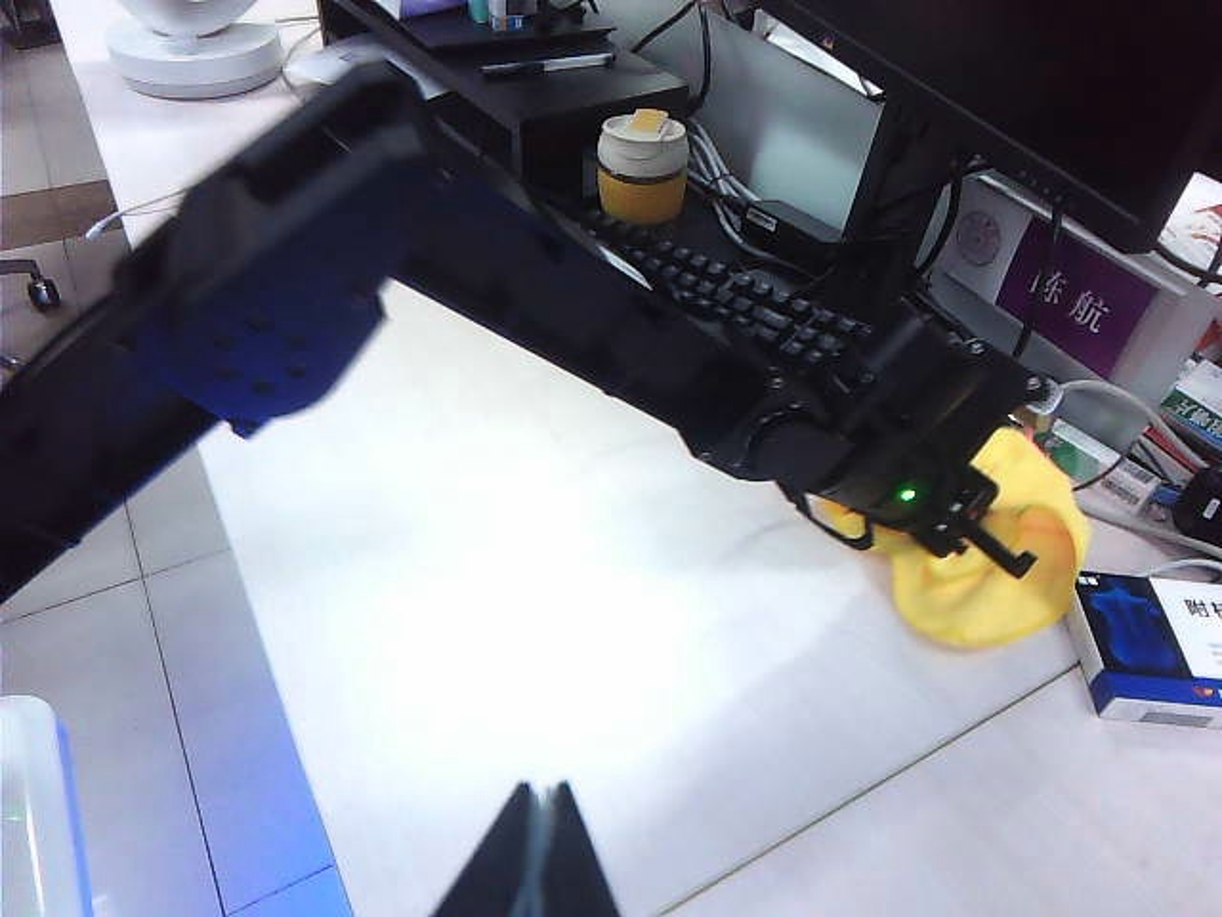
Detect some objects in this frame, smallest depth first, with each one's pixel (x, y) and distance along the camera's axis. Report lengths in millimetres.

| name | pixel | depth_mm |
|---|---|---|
| black computer monitor | [1104, 109] | 409 |
| blue and white box | [1150, 648] | 530 |
| purple name plate | [1089, 306] | 632 |
| yellow and white cup | [642, 155] | 793 |
| black monitor stand | [541, 128] | 819 |
| white round device | [176, 48] | 1062 |

